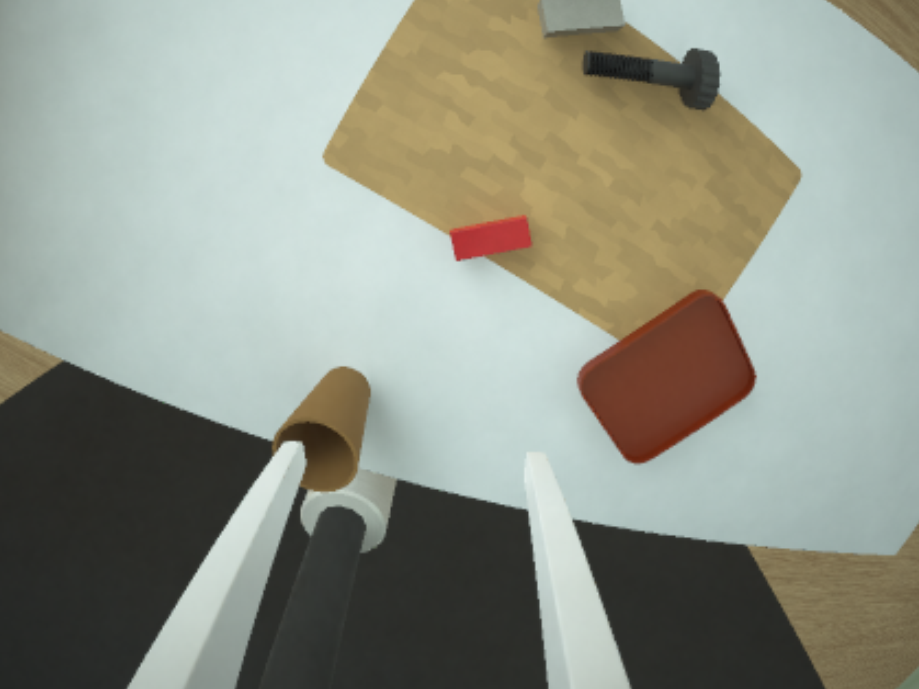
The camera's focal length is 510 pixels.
Input: What's the offset between my fingertips and the bolt, per axis of my own frame in cm? Format: JSON Positive means right and down and forward.
Output: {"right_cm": 17.7, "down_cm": -11.7, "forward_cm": 27.3}
Input: Measure the gap from the fingertips to the tray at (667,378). [cm] Format: JSON
Output: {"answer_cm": 37.6}
Input: would 14 centimeters of forward travel leave the gripper short of the block at (490,238)
Format: JSON
Output: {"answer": true}
